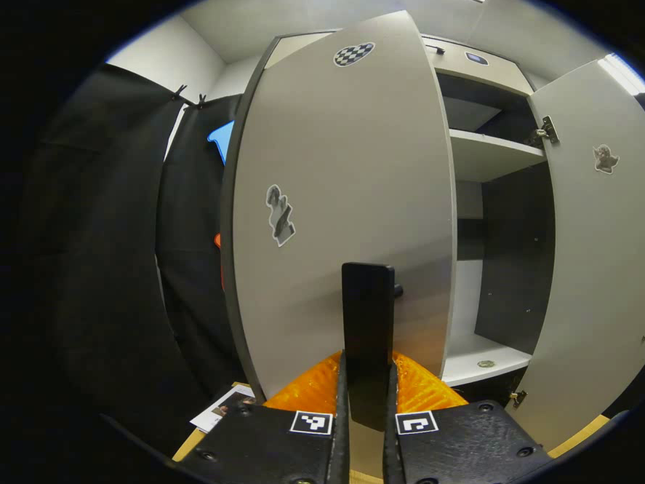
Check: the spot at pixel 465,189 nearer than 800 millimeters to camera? Yes.
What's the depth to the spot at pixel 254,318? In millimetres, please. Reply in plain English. The camera is 167 millimeters from the spot at pixel 254,318.
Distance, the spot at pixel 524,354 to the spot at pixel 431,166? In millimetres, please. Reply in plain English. Straight line: 403 millimeters.
